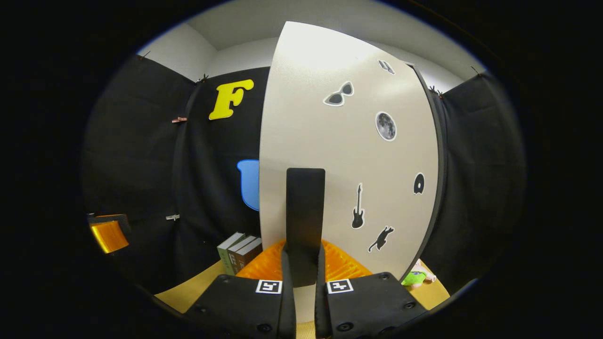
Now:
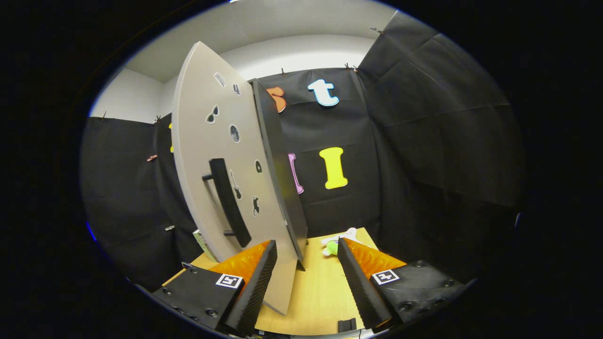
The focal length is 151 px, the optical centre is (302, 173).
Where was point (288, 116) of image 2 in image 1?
hidden
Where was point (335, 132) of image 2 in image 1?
hidden
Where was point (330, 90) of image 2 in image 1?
hidden
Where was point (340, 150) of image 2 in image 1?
hidden
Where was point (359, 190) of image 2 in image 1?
hidden
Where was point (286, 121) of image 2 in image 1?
hidden
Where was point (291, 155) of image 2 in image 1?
hidden
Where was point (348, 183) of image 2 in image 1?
hidden
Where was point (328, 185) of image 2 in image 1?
hidden
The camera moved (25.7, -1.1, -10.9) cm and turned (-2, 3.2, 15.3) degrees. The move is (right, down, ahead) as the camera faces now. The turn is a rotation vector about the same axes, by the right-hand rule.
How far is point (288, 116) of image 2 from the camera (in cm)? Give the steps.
In image 1: hidden, so can't triangulate
Depth: about 92.1 cm
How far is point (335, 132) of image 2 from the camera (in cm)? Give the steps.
In image 1: hidden, so can't triangulate
Depth: about 93.5 cm
